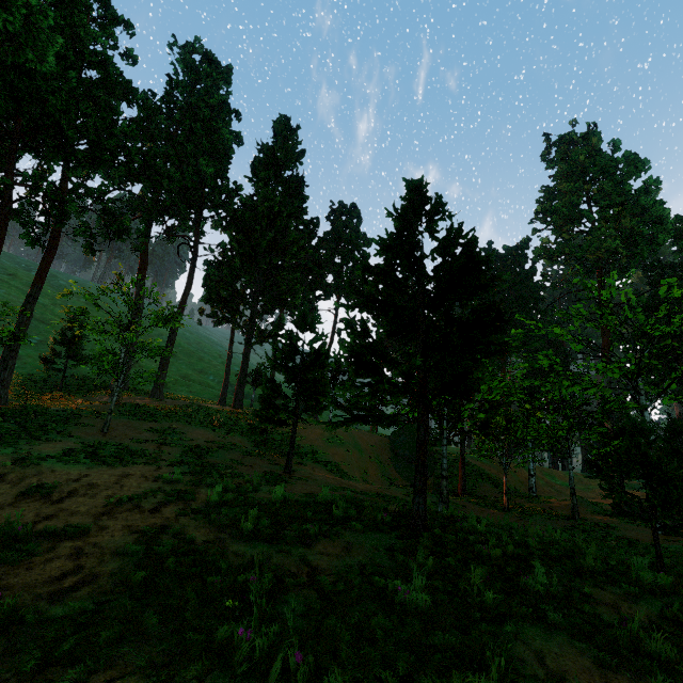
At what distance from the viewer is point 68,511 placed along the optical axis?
25.5 feet

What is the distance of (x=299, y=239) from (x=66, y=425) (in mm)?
25778

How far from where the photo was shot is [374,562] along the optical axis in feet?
18.9

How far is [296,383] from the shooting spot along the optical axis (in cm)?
1856

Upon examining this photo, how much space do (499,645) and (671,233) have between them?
53.9 meters

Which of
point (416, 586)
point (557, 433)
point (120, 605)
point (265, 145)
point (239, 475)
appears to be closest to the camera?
point (120, 605)

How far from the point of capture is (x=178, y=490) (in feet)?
31.6

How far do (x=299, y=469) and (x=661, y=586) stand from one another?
15598mm

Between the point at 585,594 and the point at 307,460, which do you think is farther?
the point at 307,460

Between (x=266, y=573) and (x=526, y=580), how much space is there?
444 cm

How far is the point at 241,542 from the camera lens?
6180 millimetres

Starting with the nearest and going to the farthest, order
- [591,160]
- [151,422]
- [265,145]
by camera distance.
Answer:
[151,422]
[265,145]
[591,160]

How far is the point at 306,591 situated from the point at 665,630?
5607mm

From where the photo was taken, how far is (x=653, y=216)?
152ft

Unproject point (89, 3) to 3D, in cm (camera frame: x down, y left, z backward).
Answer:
(-2402, 1795, -2428)

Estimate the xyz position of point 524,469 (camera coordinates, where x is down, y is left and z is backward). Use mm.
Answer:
(14261, -20466, -38188)

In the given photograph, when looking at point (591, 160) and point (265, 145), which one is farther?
point (591, 160)

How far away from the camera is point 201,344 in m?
70.2

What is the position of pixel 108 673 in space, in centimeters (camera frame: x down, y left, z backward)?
(280, 196, -288)

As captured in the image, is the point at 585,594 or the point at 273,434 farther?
the point at 273,434

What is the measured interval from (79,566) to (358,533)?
4.70 m

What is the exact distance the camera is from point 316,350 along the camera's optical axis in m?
17.8

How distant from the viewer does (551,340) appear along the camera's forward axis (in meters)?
55.4
